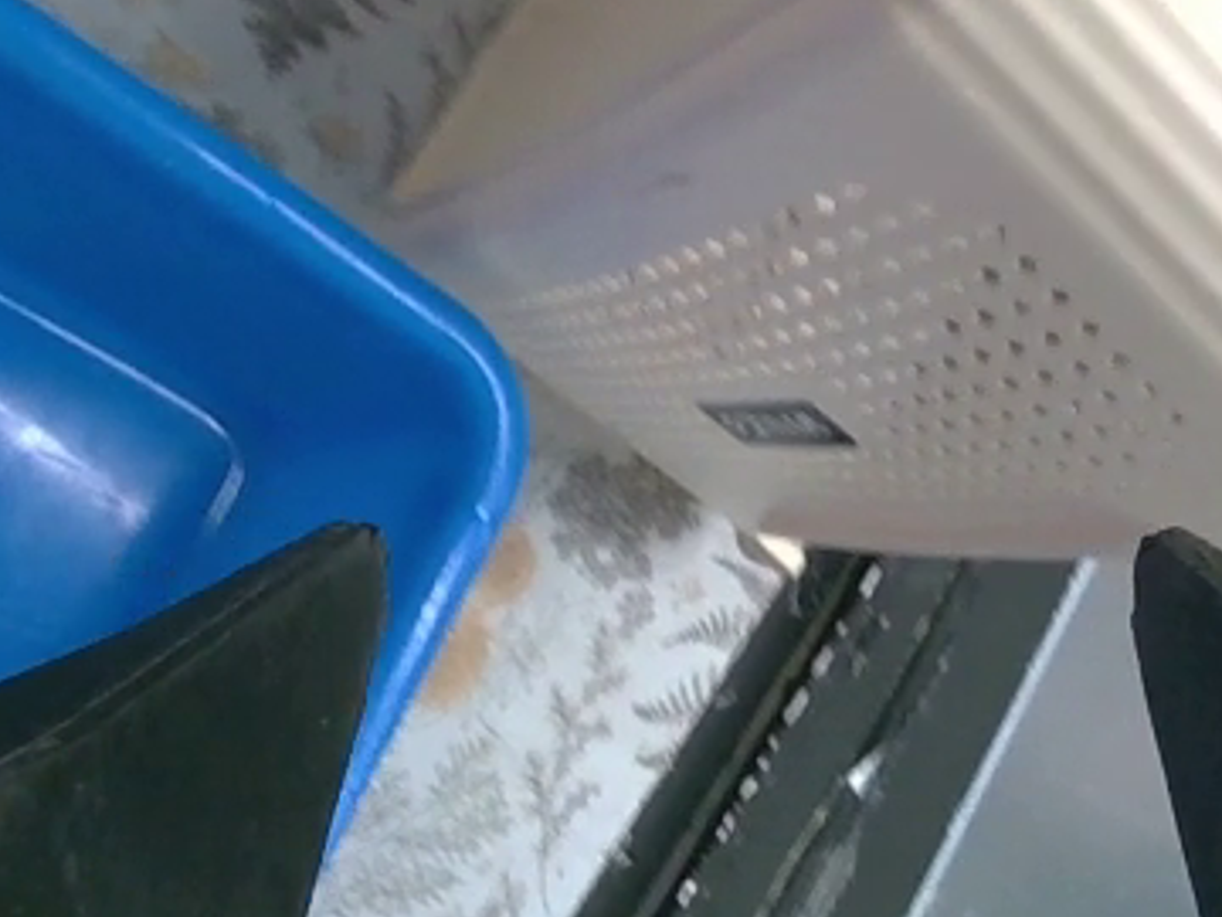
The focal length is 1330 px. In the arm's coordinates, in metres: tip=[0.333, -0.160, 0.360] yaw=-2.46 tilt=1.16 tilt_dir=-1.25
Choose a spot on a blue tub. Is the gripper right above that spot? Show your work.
Blue tub: pixel (39, 361)
Where the gripper would land: (68, 564)
Error right in the picture ≈ -0.014 m
Error up in the picture ≈ 0.063 m
Picture right, in the arm's axes = (cos(yaw), sin(yaw)) = (cos(-2.46), sin(-2.46)) = (-0.777, -0.630)
Picture up, in the arm's axes = (-sin(yaw), cos(yaw)) = (0.630, -0.777)
Move = error right × picture right + error up × picture up = -0.014 × (-0.777, -0.630) + 0.063 × (0.630, -0.777) = (0.051, -0.040) m
Goal = tip + move = (0.333, -0.160) + (0.051, -0.040) = (0.384, -0.200) m
Distance to move = √(0.051² + (-0.040)²) = 0.065 m
Lined up (within 0.02 m)? 0.065 ≥ 0.02, so no
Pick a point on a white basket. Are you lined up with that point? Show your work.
White basket: pixel (1013, 140)
Where the gripper would land: (68, 564)
Error right in the picture ≈ 0.085 m
Error up in the picture ≈ 0.075 m
Picture right, in the arm's axes = (cos(yaw), sin(yaw)) = (cos(-2.46), sin(-2.46)) = (-0.777, -0.630)
Picture up, in the arm's axes = (-sin(yaw), cos(yaw)) = (0.630, -0.777)
Move = error right × picture right + error up × picture up = 0.085 × (-0.777, -0.630) + 0.075 × (0.630, -0.777) = (-0.019, -0.112) m
Goal = tip + move = (0.333, -0.160) + (-0.019, -0.112) = (0.314, -0.272) m
Distance to move = √((-0.019)² + (-0.112)²) = 0.114 m
Lined up (within 0.02 m)? 0.114 ≥ 0.02, so no
